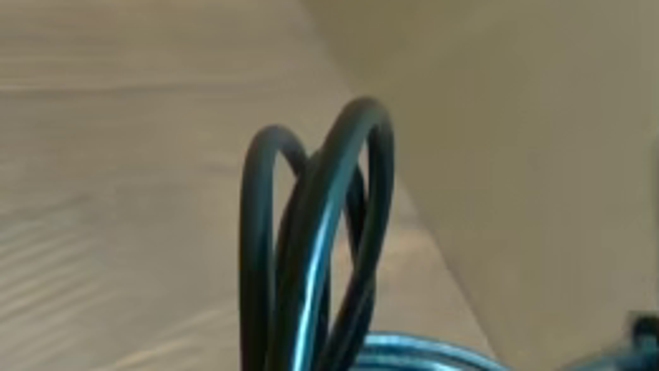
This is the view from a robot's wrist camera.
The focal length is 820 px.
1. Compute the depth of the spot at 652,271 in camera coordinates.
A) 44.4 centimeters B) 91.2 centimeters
B
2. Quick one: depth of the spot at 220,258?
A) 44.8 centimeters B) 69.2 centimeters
B
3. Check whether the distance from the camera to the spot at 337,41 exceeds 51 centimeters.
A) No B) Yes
B
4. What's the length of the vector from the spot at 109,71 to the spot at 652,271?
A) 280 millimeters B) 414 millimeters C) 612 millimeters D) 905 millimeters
C
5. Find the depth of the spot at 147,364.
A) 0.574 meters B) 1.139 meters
A
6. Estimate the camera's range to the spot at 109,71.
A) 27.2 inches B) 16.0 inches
A
